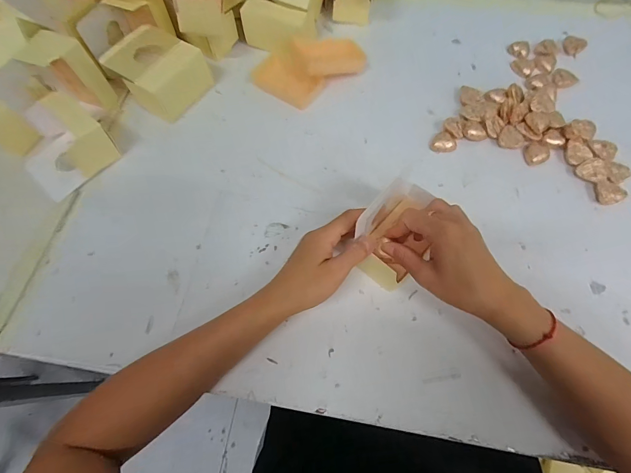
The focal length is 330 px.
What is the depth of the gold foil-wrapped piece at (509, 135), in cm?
45.1
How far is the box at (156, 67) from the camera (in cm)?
48.3
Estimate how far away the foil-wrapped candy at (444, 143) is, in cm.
45.7
